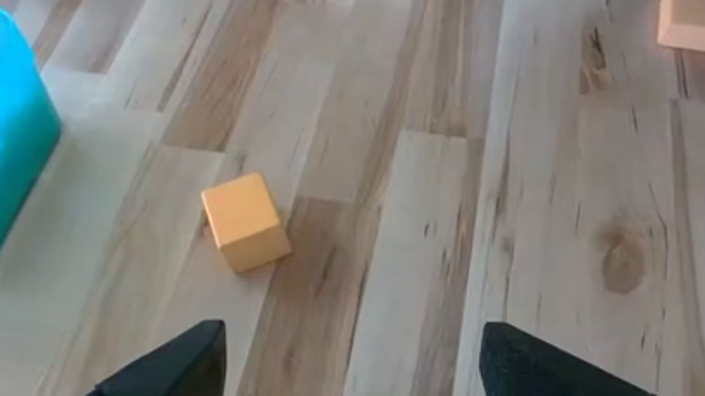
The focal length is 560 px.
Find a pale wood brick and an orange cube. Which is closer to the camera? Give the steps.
Pale wood brick: at (697, 16), depth ≈ 29.1 cm
Orange cube: at (243, 222), depth ≈ 24.3 cm
Depths: 24.3 < 29.1
Closer: orange cube
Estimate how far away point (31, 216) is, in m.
0.29
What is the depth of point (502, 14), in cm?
32.4
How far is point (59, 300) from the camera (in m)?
0.27
